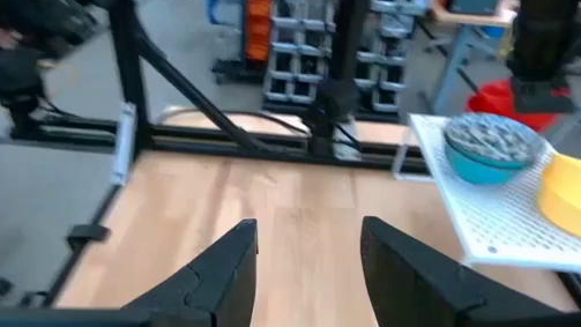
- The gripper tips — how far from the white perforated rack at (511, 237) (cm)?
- 43.7 cm
